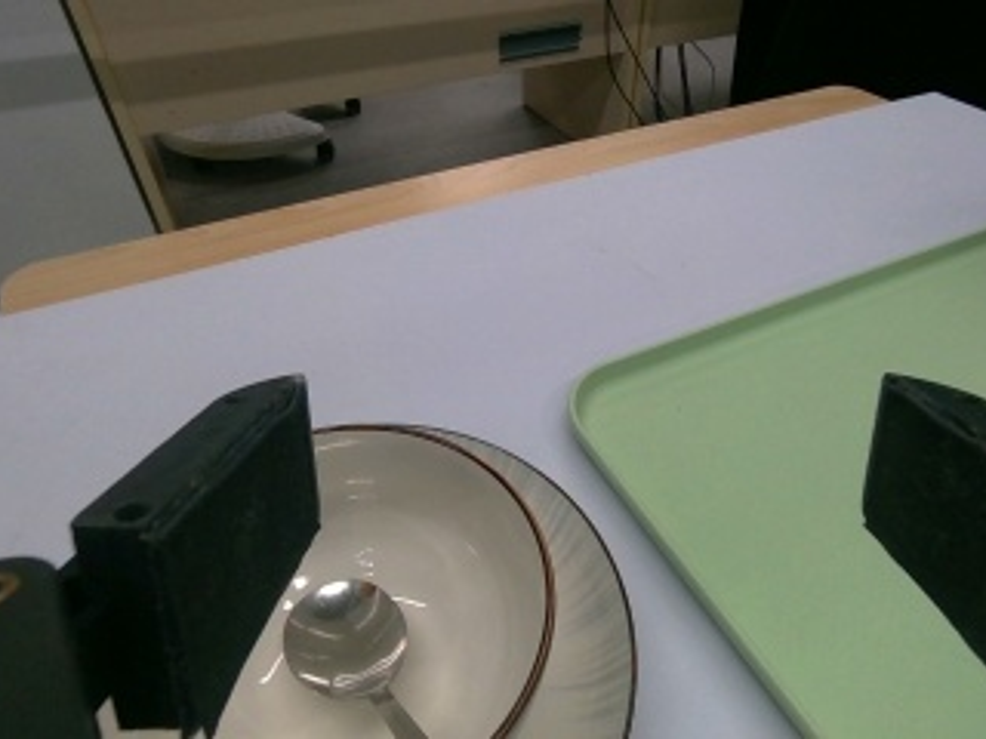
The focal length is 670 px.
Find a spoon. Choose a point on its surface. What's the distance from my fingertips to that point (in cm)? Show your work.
Where the fingertips would meet: pixel (578, 414), depth ≈ 11.4 cm
Spoon: pixel (343, 635), depth ≈ 20.3 cm
Forward = object depth - fingertip depth = 20.3 - 11.4 = 8.9 cm
Right of the fingertips ≈ -6.4 cm
Down from the fingertips ≈ 7.4 cm
Total distance = √(forward² + right² + down²) = √(8.9² + (-6.4)² + 7.4²) = 13.2 cm
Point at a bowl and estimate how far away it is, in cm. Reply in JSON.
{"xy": [445, 534], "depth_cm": 21.0}
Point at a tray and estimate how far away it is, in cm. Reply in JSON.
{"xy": [855, 355], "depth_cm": 34.9}
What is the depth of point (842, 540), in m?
0.265
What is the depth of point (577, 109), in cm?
188.0
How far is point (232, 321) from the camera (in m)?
0.368
